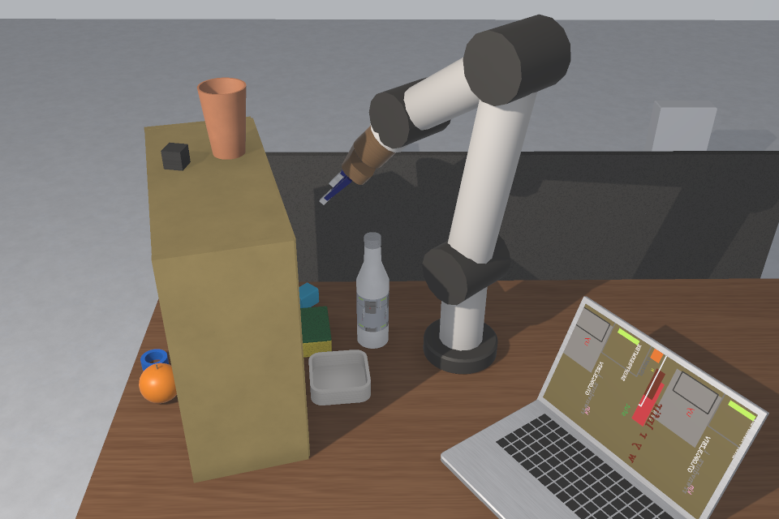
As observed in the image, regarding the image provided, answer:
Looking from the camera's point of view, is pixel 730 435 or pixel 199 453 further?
pixel 199 453

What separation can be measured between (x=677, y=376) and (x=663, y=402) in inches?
1.86

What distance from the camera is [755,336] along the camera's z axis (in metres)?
1.509

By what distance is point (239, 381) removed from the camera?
111.1cm

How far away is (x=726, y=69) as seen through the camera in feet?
15.694

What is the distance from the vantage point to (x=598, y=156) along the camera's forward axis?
1837 millimetres

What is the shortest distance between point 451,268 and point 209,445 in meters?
0.479

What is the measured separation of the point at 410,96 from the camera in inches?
52.90

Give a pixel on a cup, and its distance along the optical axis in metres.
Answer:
(225, 115), 1.163 metres

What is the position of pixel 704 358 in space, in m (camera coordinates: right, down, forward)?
(0.592, 0.187, 1.451)

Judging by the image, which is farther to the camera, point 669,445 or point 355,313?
point 355,313

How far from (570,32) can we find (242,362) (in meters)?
4.849

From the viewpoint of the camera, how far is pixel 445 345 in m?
1.421

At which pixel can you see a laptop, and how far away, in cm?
(612,434), 122.7 cm

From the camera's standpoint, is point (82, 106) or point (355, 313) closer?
point (355, 313)

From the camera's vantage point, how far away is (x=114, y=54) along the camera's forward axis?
4.903m

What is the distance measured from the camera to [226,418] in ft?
3.744

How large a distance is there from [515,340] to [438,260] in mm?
283

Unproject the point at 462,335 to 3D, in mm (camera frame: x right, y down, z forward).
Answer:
(131, 136, 1390)
